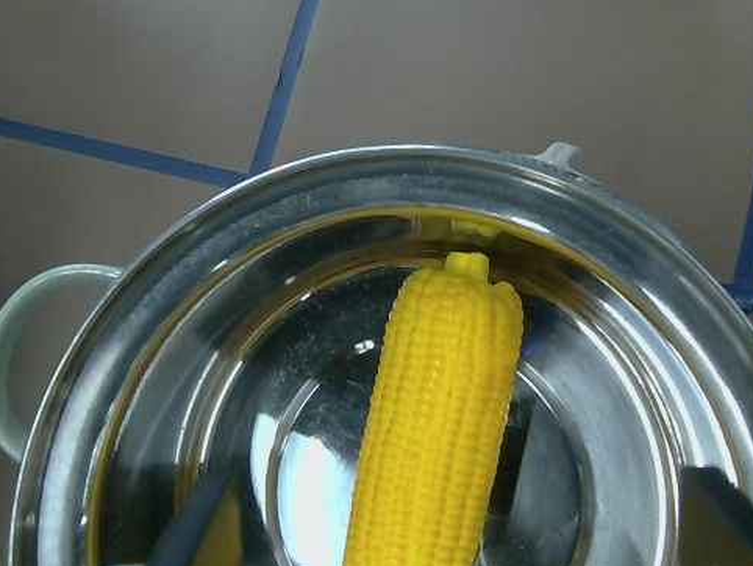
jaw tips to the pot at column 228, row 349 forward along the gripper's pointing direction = 11 cm
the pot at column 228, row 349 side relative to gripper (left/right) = left
